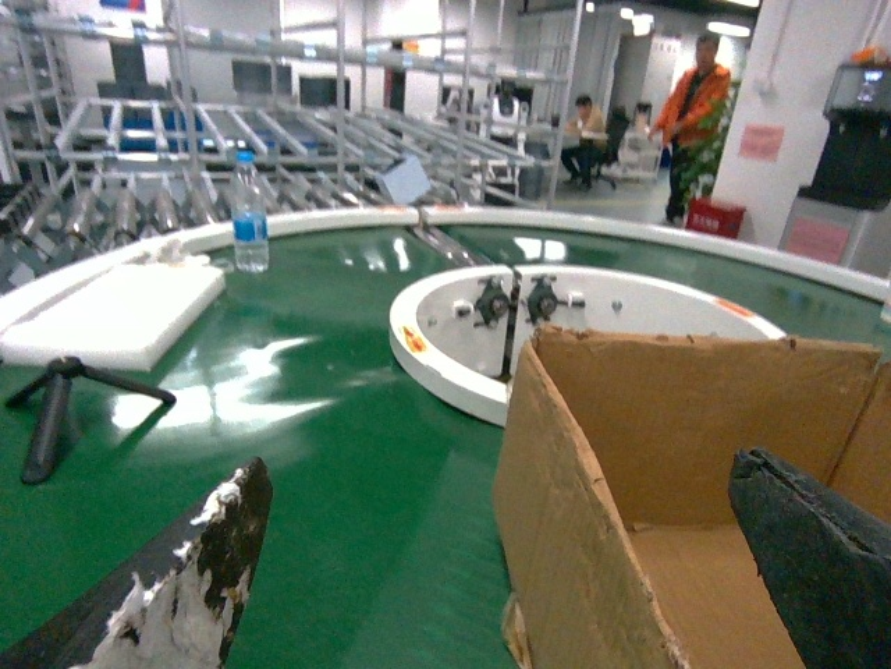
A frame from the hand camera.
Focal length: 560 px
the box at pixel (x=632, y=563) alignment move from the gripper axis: 60 millimetres to the right, then 116 millimetres down
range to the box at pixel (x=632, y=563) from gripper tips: 149 millimetres
